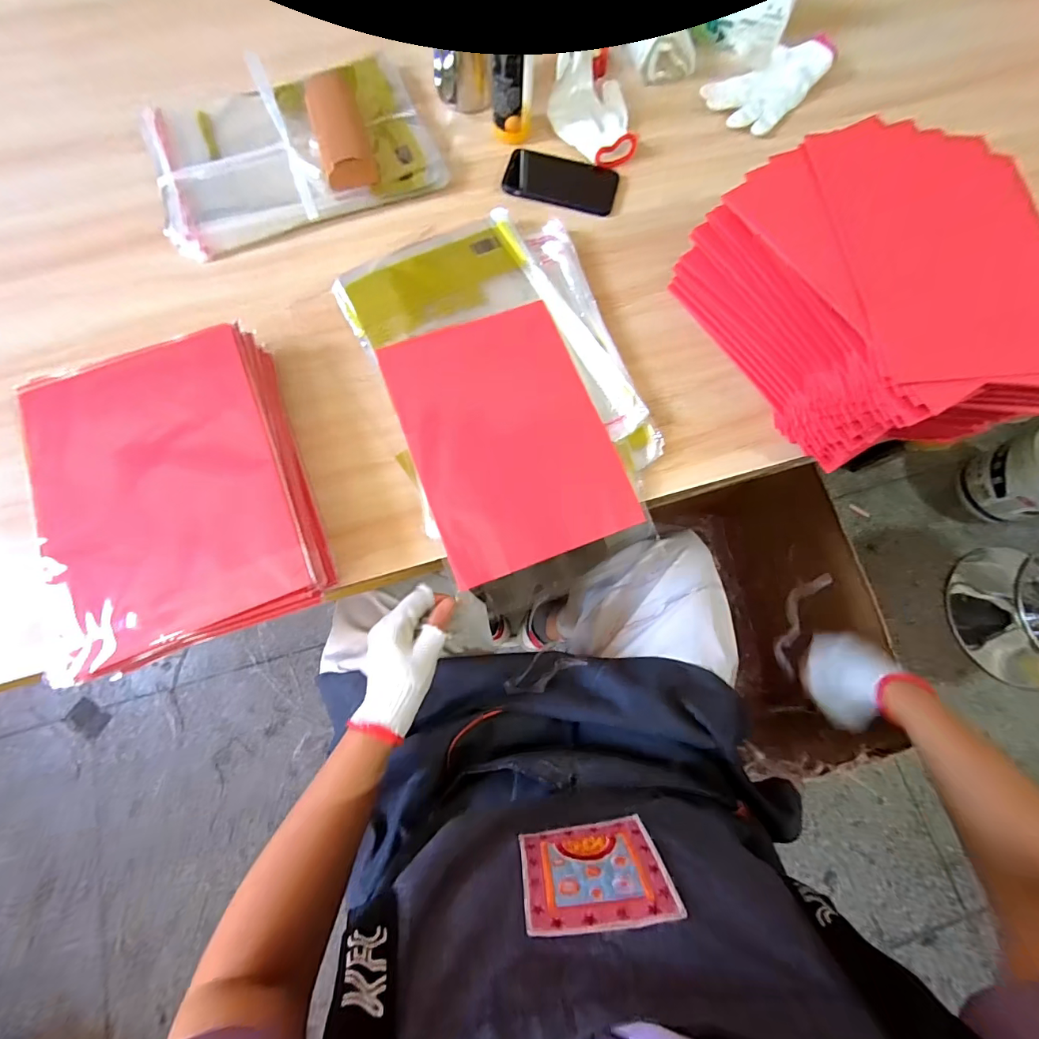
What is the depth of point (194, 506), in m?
0.417
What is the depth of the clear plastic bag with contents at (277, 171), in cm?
58.3
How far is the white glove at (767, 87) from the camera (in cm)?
65.1
